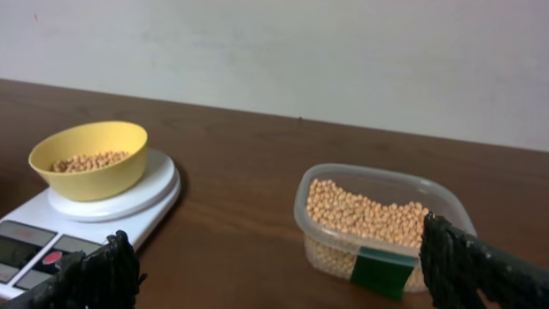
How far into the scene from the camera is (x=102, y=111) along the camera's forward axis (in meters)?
0.60

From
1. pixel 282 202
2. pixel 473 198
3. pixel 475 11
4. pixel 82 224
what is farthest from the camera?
pixel 475 11

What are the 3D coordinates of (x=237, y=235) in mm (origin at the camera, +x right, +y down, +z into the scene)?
(-42, 94, 331)

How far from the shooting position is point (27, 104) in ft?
2.01

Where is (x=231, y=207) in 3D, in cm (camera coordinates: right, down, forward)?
(-5.5, 6.8, 37.0)

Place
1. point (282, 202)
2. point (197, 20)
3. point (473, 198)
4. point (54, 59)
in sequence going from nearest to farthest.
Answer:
1. point (282, 202)
2. point (473, 198)
3. point (197, 20)
4. point (54, 59)

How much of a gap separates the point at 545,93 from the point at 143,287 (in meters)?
0.69

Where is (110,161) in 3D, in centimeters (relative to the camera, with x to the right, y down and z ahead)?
(-20.6, 0.9, 35.5)

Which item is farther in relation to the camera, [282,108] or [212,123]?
[282,108]

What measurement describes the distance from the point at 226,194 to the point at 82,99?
1.624ft

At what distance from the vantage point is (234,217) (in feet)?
1.17

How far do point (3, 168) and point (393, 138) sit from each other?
2.146ft

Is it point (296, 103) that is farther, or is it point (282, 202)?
point (296, 103)

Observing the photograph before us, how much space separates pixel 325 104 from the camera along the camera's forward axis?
597 mm

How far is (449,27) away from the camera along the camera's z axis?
0.49 m

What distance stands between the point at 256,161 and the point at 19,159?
1.201 feet

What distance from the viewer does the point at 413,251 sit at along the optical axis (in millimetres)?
233

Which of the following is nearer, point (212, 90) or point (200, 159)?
point (200, 159)

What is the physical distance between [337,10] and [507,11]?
267mm

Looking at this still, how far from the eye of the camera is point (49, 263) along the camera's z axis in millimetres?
262

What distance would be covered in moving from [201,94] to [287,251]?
0.45m

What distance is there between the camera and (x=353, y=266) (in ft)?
0.86

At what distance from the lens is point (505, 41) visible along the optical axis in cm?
48.2
